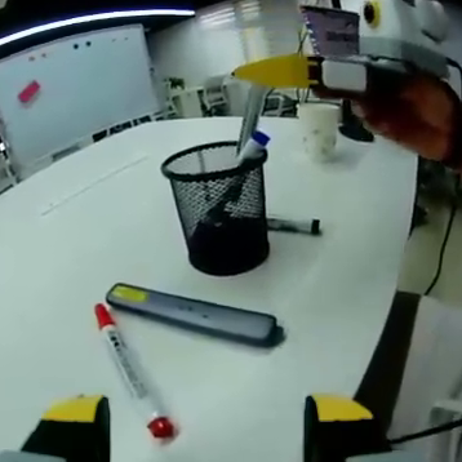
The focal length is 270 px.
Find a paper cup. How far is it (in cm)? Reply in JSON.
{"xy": [323, 128], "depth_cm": 37.5}
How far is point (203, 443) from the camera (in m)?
0.14
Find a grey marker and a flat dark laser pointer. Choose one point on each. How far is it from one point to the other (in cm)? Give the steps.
Grey marker: pixel (249, 116), depth ~ 19.2 cm
Flat dark laser pointer: pixel (196, 314), depth ~ 19.9 cm
Difference in the image plane ~ 16.1 cm
Depth difference = 19.9 - 19.2 = 0.7 cm
Total distance = sqrt(difference in the image plane**2 + depth difference**2) = sqrt(16.1**2 + 0.7**2) = 16.1 cm
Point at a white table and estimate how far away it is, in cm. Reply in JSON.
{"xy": [3, 288], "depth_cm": 30.7}
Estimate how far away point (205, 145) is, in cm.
24.4
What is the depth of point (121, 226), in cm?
35.7
